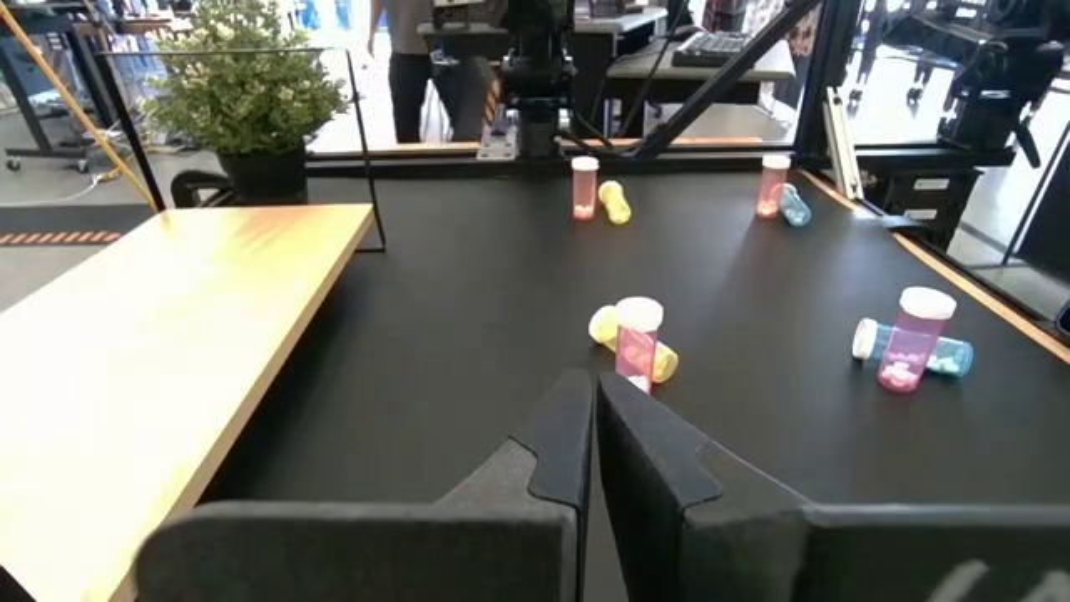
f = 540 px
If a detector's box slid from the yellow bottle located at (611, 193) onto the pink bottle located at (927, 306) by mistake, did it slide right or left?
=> right
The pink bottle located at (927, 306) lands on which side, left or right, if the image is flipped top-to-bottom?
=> right
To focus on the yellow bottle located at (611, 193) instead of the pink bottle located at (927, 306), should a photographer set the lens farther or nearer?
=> farther
